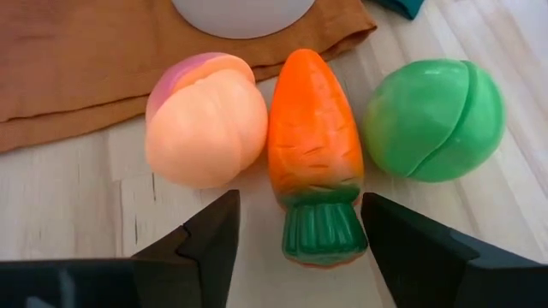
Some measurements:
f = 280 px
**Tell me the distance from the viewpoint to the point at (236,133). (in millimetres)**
roughly 102mm

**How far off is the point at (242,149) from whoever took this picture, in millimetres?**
roughly 106mm

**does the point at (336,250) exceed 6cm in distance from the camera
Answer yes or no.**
yes

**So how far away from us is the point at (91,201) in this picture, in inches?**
roughly 5.3in

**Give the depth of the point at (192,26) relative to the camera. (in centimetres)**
roughly 15.8cm

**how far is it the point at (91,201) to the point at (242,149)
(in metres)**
roughly 0.085m

